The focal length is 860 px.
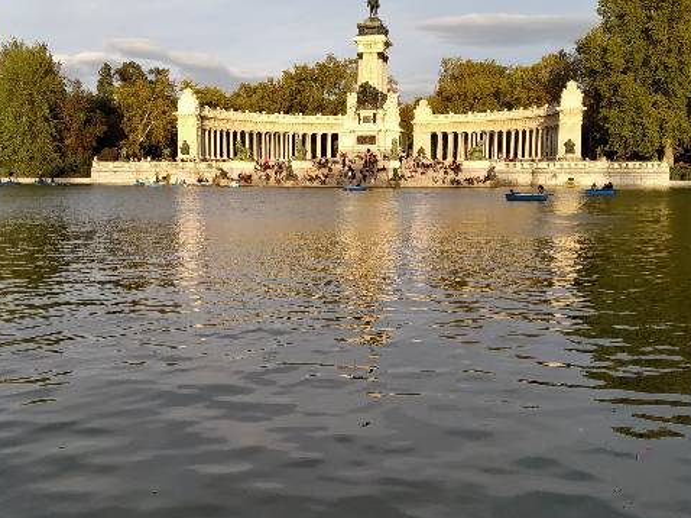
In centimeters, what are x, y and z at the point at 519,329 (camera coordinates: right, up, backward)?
(390, -159, -1936)

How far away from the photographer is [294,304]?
2244 cm

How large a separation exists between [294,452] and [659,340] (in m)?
10.3

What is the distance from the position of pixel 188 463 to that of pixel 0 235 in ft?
121

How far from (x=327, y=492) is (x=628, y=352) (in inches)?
373

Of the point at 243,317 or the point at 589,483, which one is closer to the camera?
the point at 589,483

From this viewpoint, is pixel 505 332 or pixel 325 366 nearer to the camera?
pixel 325 366

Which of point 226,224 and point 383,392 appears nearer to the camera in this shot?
point 383,392

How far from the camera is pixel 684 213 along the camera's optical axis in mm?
61149

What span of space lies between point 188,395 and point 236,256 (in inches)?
792

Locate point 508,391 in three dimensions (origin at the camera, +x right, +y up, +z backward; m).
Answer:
(2.66, -2.18, -14.11)

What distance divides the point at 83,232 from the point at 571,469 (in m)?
39.3

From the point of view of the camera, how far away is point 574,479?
10.1 metres

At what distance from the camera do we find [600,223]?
5164 centimetres

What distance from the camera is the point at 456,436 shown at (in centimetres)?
1174

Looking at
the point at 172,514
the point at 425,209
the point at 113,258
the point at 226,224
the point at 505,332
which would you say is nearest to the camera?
the point at 172,514

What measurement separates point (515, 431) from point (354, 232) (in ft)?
109

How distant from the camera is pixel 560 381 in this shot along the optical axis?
1474 centimetres

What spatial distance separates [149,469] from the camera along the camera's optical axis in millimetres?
10365

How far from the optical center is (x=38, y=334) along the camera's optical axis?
18.6 metres

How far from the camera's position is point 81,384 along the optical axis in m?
14.4

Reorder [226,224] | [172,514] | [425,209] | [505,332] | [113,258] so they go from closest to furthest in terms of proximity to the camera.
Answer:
[172,514]
[505,332]
[113,258]
[226,224]
[425,209]

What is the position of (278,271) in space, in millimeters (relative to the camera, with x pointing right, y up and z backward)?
(-2314, -436, -29297)
